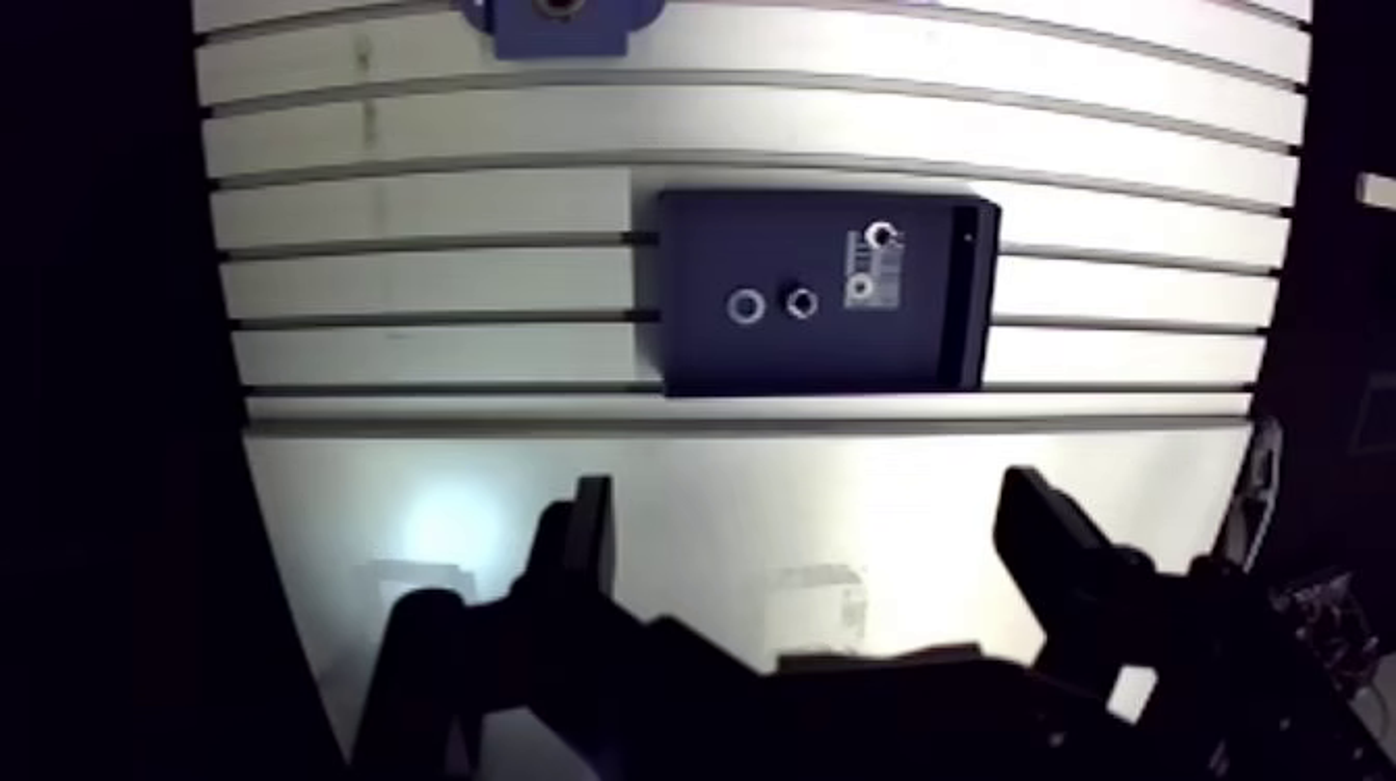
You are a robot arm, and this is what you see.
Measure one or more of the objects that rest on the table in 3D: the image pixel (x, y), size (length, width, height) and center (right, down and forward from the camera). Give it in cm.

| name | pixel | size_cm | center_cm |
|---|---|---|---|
| dark blue plastic tray | [763, 293] | [20.6, 12.9, 2.8] | [8.1, -5.7, 48.9] |

